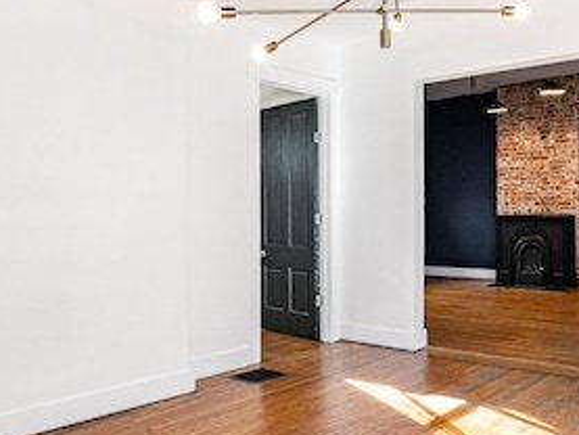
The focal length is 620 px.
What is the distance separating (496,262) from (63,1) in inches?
329

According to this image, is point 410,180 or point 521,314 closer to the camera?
point 410,180

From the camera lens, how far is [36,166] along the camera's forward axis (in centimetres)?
385

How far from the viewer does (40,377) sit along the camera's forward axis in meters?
3.85

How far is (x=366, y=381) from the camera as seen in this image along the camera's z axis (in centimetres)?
465

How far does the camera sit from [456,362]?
16.7ft

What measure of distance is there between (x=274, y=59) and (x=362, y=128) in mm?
1089

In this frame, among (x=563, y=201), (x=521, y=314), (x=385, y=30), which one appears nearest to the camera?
(x=385, y=30)

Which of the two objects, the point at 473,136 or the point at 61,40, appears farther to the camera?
the point at 473,136

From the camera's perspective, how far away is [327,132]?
20.0ft

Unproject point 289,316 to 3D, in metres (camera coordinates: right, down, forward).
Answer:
(0.02, 1.03, 6.46)

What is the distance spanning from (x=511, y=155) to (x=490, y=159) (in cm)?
50

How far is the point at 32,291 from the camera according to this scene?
12.5 ft

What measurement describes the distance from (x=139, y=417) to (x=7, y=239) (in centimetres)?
136

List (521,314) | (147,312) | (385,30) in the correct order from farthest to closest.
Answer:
(521,314), (147,312), (385,30)

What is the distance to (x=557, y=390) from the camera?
13.8 ft

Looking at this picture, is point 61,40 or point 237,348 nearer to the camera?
point 61,40

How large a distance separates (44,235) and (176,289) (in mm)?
1032

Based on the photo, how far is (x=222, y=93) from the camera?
201 inches

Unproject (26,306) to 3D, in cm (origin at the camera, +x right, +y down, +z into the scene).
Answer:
(-152, 52, 379)

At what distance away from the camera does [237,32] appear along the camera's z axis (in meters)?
5.23

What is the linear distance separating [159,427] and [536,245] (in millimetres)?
7493

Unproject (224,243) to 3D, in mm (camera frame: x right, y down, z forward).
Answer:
(-507, 214, 5121)
